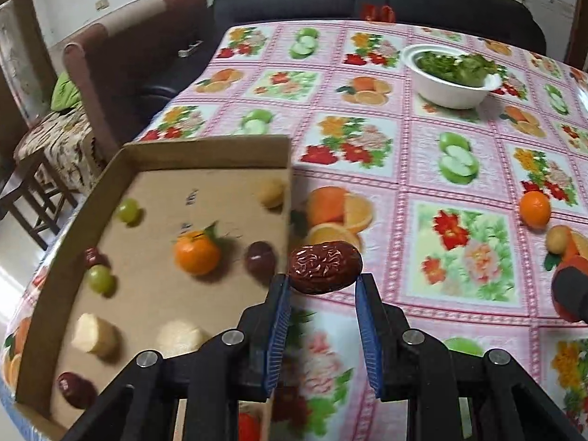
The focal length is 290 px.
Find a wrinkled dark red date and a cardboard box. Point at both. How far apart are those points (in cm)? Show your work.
Wrinkled dark red date: pixel (324, 268), depth ≈ 11.8 cm
Cardboard box: pixel (204, 146), depth ≈ 27.7 cm
Offset in the image plane ≈ 15.0 cm
Depth offset = 27.7 - 11.8 = 15.9 cm
Distance = sqrt(offset in the image plane^2 + depth offset^2) = sqrt(15.0^2 + 15.9^2) = 21.9 cm
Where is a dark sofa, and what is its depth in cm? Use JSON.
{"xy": [359, 5], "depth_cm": 115.0}
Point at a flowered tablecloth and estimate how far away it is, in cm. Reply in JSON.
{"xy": [458, 257], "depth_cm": 21.7}
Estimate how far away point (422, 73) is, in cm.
32.3
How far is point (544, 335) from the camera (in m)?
0.160
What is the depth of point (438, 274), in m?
0.209
